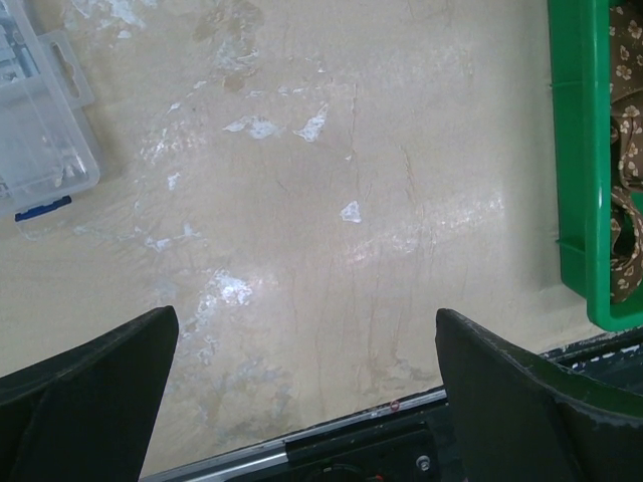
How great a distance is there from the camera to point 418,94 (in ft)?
1.046

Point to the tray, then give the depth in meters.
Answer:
(570, 151), 0.321 meters

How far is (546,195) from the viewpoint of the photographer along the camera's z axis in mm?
354

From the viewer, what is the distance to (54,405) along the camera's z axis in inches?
3.15

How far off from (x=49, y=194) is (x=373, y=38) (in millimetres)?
236

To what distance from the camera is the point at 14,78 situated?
0.262m

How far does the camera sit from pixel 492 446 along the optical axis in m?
0.096

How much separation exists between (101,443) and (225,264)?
0.794 feet

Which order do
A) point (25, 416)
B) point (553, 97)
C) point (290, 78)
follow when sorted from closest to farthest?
point (25, 416) → point (290, 78) → point (553, 97)

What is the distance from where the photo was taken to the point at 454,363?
123mm

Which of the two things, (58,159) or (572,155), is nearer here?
(58,159)

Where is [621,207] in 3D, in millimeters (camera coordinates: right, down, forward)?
(226, -25, 322)

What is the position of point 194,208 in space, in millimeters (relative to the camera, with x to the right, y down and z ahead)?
(-94, -24, 321)

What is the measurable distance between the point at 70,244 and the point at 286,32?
0.711 ft

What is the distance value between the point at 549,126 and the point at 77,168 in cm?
34.1

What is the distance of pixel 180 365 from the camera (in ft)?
1.162

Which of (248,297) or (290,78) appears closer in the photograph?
(290,78)

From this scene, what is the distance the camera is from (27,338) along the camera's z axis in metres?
0.333
